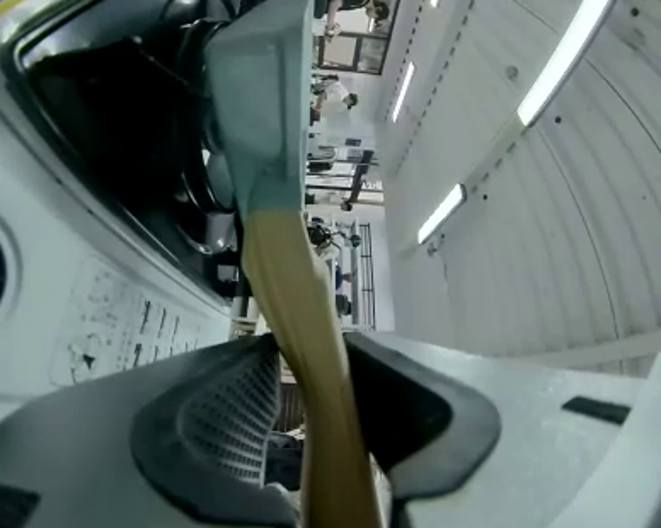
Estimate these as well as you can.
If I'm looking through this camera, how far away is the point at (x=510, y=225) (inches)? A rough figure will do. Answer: 90in, roughly.
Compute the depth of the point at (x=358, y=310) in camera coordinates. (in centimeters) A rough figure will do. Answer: I'd say 441cm.
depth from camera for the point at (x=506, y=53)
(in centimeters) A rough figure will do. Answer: That's 184cm.
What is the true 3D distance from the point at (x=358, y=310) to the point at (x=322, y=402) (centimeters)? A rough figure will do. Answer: approx 441cm
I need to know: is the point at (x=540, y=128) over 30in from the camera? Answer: yes
